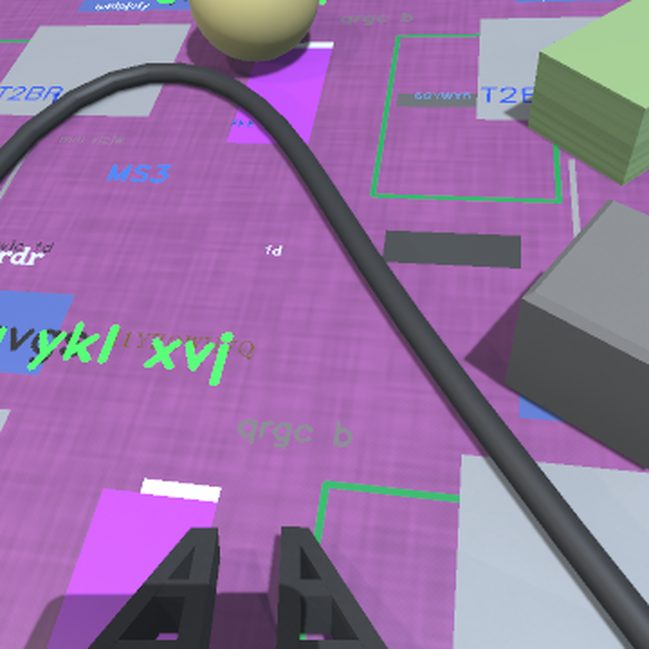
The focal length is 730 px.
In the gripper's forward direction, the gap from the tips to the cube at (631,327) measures 0.9 centimeters.
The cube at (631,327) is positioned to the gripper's right.
